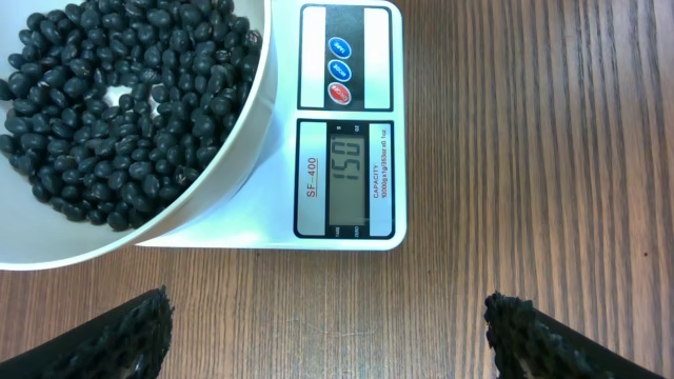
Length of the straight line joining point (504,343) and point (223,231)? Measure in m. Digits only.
0.147

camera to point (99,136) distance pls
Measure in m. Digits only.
0.170

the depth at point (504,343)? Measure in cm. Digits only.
9.2

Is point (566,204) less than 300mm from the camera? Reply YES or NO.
YES

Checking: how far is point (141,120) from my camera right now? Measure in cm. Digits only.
17.6

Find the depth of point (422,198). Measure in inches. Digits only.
8.1

